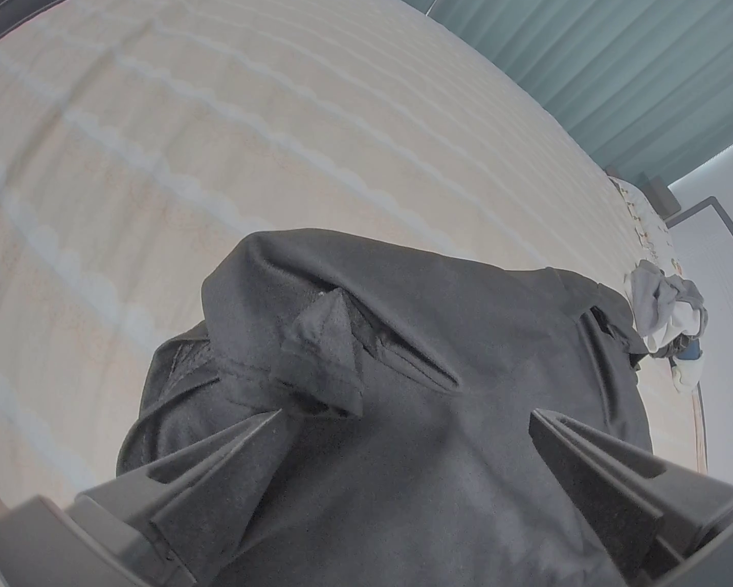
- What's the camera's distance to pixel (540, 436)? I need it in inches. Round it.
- I'd say 3 inches.
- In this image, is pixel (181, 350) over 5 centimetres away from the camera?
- yes
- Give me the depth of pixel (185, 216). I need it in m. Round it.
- Looks like 0.13 metres.
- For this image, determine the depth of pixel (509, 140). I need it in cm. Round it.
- That's 38 centimetres.
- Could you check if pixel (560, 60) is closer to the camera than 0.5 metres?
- no
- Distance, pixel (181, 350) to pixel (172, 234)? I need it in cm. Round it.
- Somewhere around 7 centimetres.
